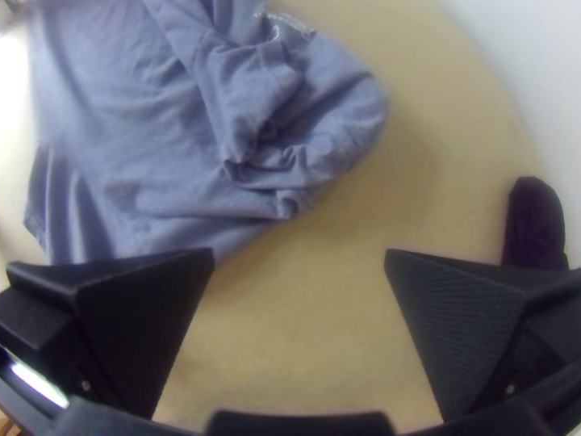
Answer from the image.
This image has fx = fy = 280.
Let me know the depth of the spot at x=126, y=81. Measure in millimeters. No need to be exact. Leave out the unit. 220
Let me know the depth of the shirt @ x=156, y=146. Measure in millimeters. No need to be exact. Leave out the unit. 222
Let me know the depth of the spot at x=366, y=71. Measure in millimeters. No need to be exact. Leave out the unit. 203
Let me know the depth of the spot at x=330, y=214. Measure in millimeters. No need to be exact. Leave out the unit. 247
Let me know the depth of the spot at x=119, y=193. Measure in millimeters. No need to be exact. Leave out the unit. 208
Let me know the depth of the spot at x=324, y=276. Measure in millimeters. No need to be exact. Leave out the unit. 242
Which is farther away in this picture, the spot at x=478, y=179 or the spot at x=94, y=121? spot at x=478, y=179
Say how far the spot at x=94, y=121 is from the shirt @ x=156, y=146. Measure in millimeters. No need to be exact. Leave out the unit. 81
